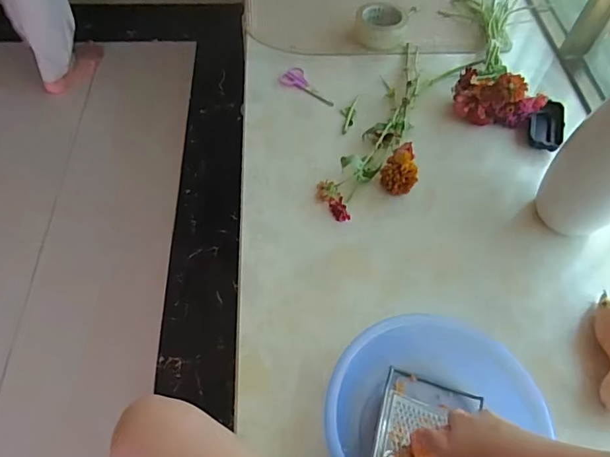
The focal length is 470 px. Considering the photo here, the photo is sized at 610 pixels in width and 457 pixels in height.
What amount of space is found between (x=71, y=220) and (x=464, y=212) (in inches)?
40.64

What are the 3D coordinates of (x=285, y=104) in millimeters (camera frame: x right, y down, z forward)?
(-34, -218, 826)

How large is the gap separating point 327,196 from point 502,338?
1.007 feet

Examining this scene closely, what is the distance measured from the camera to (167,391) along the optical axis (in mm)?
996

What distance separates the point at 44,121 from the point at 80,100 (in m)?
0.154

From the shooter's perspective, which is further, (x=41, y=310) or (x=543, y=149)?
(x=41, y=310)

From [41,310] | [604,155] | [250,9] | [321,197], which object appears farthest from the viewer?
[41,310]

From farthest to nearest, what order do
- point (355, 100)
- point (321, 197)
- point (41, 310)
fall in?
1. point (41, 310)
2. point (355, 100)
3. point (321, 197)

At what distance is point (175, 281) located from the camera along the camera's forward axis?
3.732ft

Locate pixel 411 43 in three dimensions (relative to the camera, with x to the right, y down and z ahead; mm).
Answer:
(206, -360, 923)

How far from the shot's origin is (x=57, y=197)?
125.2 centimetres

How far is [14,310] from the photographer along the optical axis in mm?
1107

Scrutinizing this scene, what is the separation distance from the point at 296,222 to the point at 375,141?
0.188 metres

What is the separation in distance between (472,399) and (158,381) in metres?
0.695

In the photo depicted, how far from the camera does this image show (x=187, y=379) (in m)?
1.011

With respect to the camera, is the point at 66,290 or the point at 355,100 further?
the point at 66,290

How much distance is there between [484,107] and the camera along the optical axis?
789mm

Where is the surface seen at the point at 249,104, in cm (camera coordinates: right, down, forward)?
(-9.7, -21.7, 81.7)

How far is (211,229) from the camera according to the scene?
121.9 centimetres

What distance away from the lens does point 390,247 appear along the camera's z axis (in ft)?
2.269

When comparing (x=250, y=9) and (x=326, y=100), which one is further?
(x=250, y=9)

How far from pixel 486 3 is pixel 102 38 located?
123.9 centimetres

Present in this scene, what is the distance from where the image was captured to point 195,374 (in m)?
1.019
